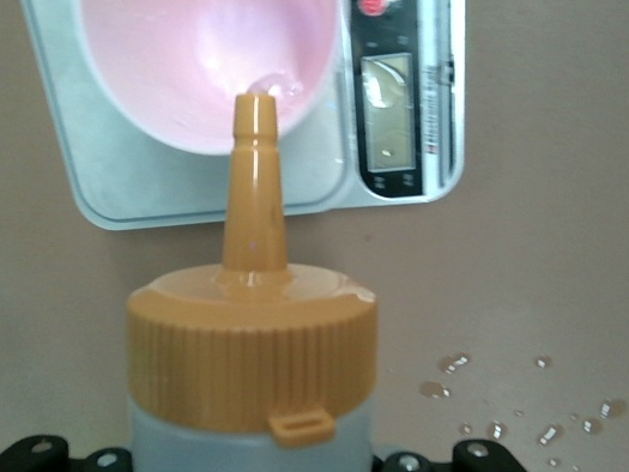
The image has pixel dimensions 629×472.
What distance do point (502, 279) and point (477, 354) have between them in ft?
0.166

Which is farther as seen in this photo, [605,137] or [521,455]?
[521,455]

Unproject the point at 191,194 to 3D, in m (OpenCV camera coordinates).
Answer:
(-0.062, -0.021, 0.233)

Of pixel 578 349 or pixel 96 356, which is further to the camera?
pixel 96 356

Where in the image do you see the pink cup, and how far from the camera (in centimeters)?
(191, 54), 18.7 centimeters

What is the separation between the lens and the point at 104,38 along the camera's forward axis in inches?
5.32

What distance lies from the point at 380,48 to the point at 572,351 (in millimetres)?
208

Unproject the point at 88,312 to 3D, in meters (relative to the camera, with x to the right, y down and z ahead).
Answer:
(-0.152, 0.051, 0.304)

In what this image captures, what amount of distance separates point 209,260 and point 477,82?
0.181 m

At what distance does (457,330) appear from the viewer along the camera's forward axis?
281mm

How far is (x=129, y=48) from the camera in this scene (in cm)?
14.4

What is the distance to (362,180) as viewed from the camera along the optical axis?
23.7cm

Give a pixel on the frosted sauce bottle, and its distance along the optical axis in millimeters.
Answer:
[253, 461], 78 millimeters

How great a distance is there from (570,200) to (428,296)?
9.2 centimetres

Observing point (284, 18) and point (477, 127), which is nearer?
point (284, 18)

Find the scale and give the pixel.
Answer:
(395, 114)

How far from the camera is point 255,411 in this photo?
77 mm

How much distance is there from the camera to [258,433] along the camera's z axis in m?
0.077

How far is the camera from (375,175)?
236mm

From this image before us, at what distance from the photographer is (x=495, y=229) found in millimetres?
260
